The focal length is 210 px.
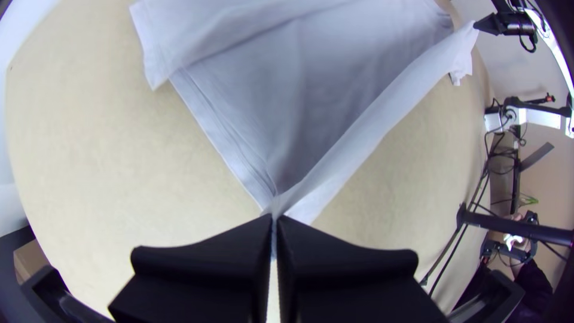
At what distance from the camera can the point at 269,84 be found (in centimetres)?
18.7

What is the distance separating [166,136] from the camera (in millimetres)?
165

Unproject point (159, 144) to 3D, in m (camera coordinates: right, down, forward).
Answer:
(-0.101, -0.017, 0.163)

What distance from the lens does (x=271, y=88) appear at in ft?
0.614

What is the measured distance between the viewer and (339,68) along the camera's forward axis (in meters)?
0.207

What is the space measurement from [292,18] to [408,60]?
190 mm

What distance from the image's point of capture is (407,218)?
23.7 cm

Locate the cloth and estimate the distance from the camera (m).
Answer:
(353,149), 0.207 m

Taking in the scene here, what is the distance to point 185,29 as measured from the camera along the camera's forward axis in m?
0.165

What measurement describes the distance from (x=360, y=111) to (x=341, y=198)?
0.099 m

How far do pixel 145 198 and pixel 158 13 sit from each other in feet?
0.647

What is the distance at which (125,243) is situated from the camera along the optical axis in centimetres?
15.2

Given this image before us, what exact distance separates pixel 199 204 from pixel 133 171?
71 millimetres

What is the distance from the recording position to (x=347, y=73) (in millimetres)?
209

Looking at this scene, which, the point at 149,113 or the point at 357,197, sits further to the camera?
the point at 357,197

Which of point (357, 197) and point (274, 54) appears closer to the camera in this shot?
point (274, 54)

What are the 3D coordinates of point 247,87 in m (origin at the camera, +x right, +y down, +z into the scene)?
(-0.024, -0.070, 0.182)
